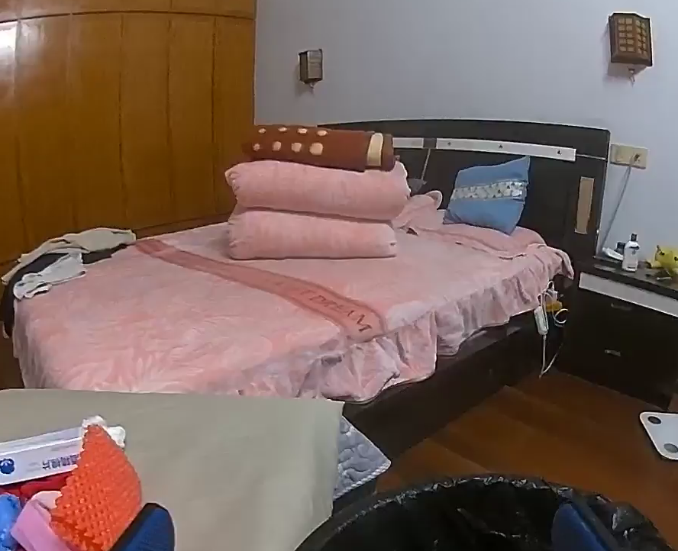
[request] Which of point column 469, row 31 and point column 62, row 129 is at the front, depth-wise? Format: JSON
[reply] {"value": "point column 469, row 31"}
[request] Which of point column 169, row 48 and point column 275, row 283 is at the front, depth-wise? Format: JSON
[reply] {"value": "point column 275, row 283"}
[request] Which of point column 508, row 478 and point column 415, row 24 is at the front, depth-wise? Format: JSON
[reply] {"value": "point column 508, row 478"}
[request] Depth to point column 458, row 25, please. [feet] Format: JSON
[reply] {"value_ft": 7.6}
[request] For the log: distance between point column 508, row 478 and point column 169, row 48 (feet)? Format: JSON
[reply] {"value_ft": 12.2}
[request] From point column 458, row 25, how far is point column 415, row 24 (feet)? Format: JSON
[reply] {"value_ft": 1.0}
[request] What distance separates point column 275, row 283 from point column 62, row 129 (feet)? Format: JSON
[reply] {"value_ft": 8.3}
